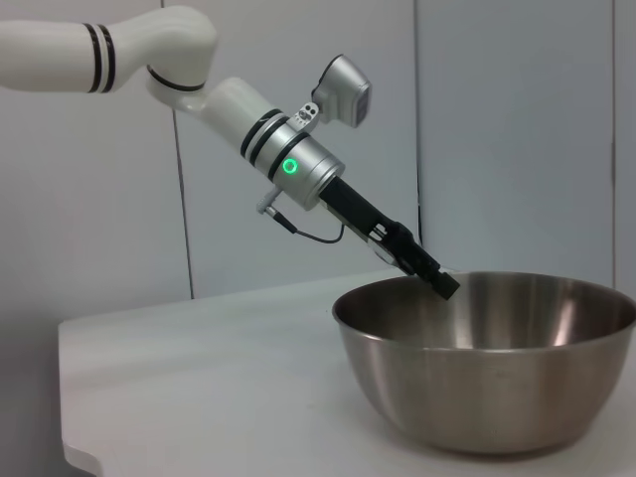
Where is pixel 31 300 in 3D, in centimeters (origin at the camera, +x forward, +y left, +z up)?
(82.4, 39.8, -8.2)

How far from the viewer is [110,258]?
0.86 metres

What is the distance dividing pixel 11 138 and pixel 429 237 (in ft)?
2.16

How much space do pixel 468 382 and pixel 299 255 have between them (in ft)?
1.99

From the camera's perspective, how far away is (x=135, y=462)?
439 mm

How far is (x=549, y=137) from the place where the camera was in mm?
784

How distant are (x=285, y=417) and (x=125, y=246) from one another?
46.5cm

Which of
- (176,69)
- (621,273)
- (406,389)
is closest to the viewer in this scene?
(406,389)

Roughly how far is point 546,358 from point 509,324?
15.2 centimetres

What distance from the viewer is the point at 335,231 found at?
3.258ft

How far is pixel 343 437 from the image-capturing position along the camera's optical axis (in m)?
0.46

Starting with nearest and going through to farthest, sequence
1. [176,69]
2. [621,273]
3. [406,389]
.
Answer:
[406,389]
[176,69]
[621,273]

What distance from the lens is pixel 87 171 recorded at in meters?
0.83

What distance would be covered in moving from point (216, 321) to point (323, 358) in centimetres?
21.1

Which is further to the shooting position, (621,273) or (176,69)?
(621,273)

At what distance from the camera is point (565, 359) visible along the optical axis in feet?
1.24

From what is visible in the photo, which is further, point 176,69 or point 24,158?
point 24,158

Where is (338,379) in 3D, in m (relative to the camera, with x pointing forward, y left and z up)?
(0.577, -0.013, -0.134)

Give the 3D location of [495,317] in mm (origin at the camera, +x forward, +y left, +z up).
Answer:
(533, -150, -69)

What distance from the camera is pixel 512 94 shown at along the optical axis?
831 millimetres

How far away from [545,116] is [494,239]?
202 mm

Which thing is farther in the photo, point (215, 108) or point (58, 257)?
point (58, 257)

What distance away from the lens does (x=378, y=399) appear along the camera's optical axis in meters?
0.44
